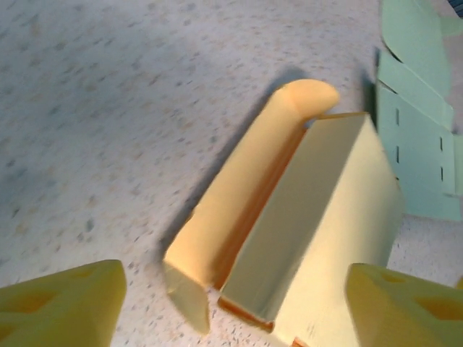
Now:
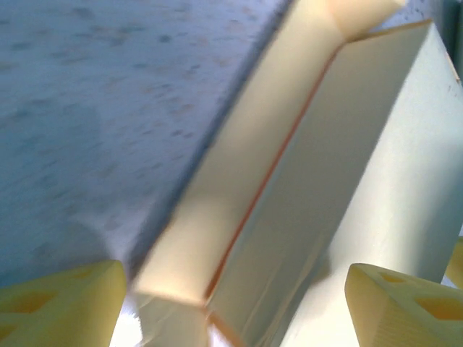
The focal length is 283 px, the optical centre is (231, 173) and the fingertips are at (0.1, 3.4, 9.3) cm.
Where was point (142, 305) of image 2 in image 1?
[167, 270]
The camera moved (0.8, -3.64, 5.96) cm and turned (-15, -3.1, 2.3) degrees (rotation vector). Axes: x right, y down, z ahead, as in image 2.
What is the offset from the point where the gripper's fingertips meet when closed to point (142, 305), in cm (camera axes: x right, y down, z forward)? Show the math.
Same point in image 1: (167, 270)
Lens distortion: small
Corrected for the turn = (167, 270) rotated by (15, 3.1, -2.3) degrees = (188, 194)
Disparity in y = 194 - 305 = -111 px
Pixels from centre = 194 - 173 = 21 px
Depth = (focal length · move down - pixels from centre · move ahead) / disparity = (283 · (-3.64) - 21 · 5.96) / (-111) = (-1030.12 - 125.16) / (-111) = -1155.28 / (-111) = 10.4 cm
Right of the camera = (x - centre x) · depth / focal length = (142 - 231) · 10.4 / 283 = -3.3 cm
Down from the camera = (y - centre y) · depth / focal length = (305 - 173) · 10.4 / 283 = 4.9 cm
From the fingertips = (right, down, depth) - fingertips = (-3.3, 4.9, 10.4) - (0.1, 3.4, 9.3) = (-3.4, 1.5, 1.1) cm
Would the fingertips close on that exact spot? no
